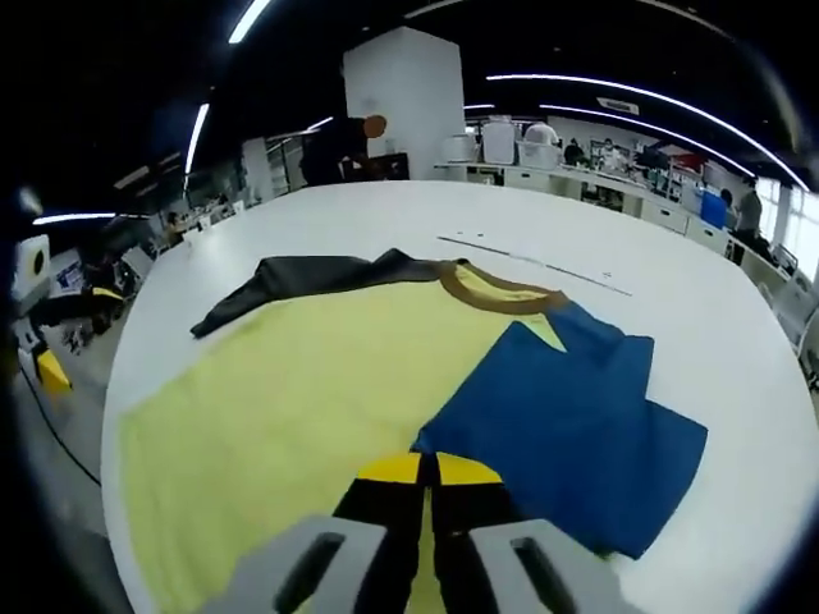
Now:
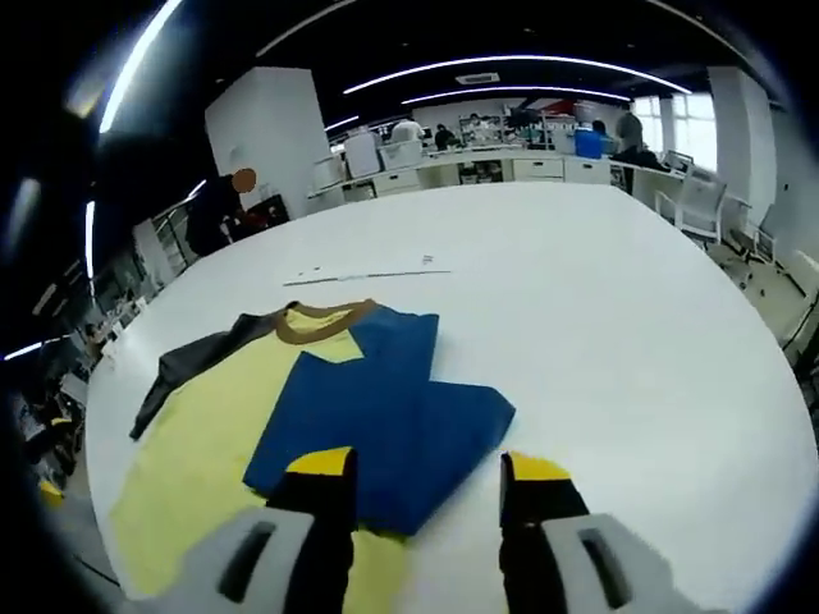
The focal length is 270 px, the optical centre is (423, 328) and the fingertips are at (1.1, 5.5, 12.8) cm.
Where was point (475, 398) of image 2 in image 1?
[690, 433]
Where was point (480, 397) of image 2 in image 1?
[696, 433]
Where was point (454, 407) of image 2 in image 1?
[678, 437]
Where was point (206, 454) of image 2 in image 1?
[306, 393]
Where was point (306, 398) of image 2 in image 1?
[513, 373]
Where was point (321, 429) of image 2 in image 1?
[528, 413]
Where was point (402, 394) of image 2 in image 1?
[619, 406]
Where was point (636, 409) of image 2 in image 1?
out of view
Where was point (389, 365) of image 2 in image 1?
[606, 371]
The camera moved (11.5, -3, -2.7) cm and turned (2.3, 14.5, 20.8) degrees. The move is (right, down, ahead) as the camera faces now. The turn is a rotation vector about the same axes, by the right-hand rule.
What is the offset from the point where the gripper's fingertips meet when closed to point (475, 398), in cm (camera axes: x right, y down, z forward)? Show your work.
Match in image 1: (690, 433)
Lens distortion: too large to triangulate
Depth by eye ≈ 15.6 cm
Right of the camera ≈ 3.1 cm
Down from the camera ≈ 4.2 cm
Offset = (right, down, depth) - fingertips = (3.1, 4.2, 15.6) - (1.1, 5.5, 12.8) = (2.0, -1.3, 2.8) cm
Is that point where the fingertips would close? no
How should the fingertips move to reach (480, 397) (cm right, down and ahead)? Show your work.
Match in image 1: (696, 433)
Lens distortion: too large to triangulate
Depth by eye ≈ 15.7 cm
Right of the camera = (x - centre x) × depth / focal length = (480 - 423) × 15.7 / 270 = 3.3 cm
Down from the camera = (y - centre y) × depth / focal length = (397 - 328) × 15.7 / 270 = 4.0 cm
Offset = (right, down, depth) - fingertips = (3.3, 4.0, 15.7) - (1.1, 5.5, 12.8) = (2.2, -1.5, 2.9) cm
Is that point where the fingertips would close? no
